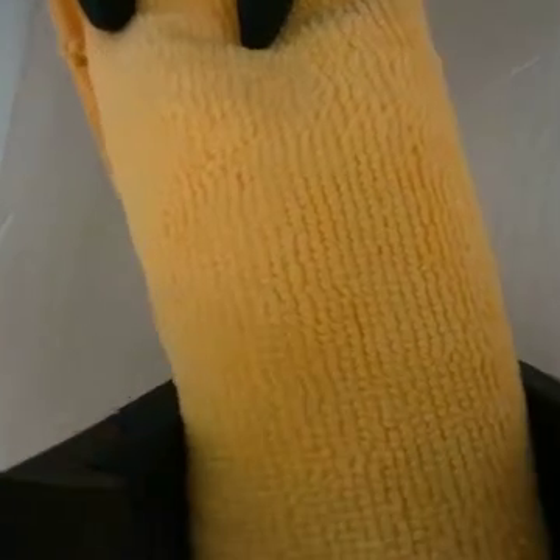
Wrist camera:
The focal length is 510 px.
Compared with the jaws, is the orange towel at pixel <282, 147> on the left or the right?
Left for the orange towel at pixel <282, 147>.
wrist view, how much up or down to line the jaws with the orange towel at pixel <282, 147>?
Around 5.0 cm up, I think.
